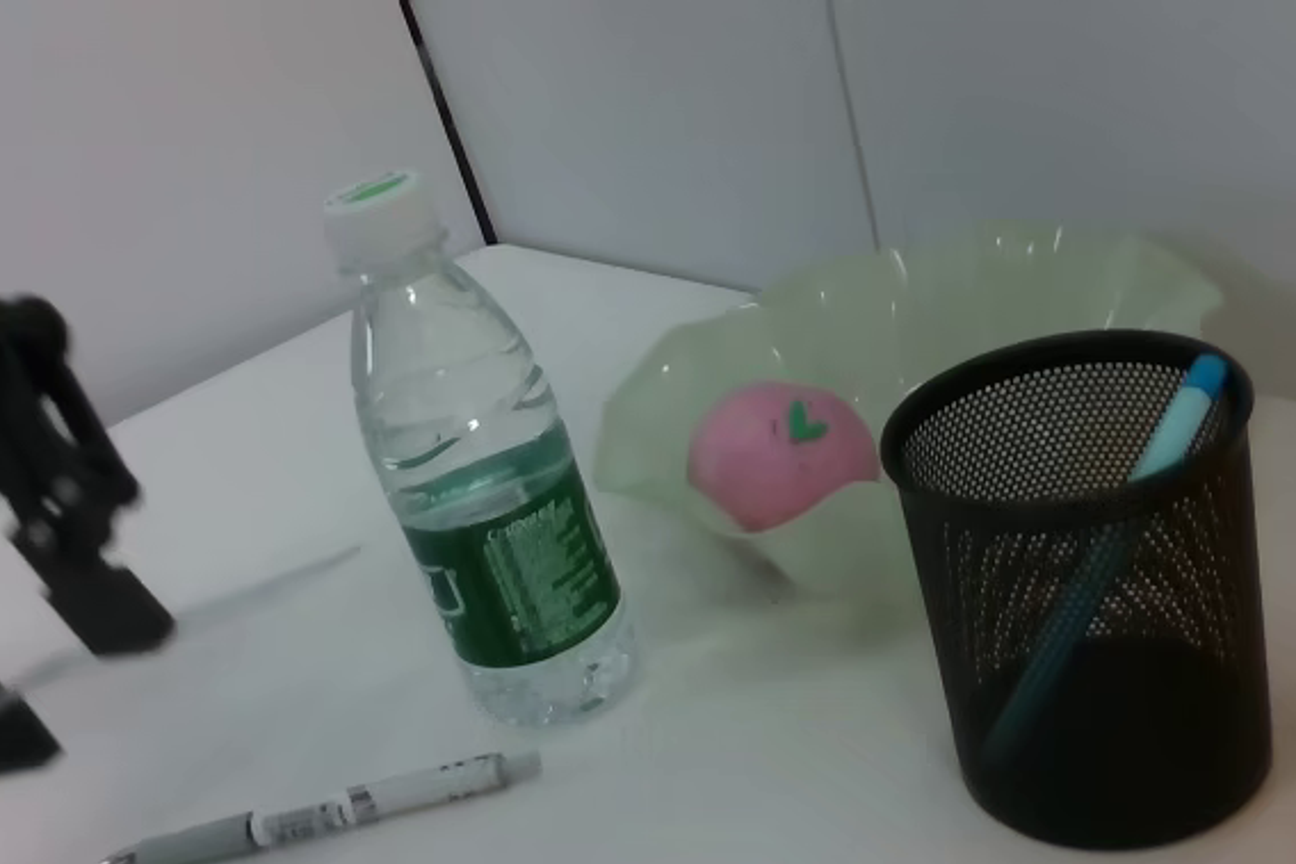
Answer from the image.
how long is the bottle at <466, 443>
Roughly 0.181 meters.
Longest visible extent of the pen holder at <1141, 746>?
0.130 meters.
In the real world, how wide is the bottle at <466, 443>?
0.057 meters or so.
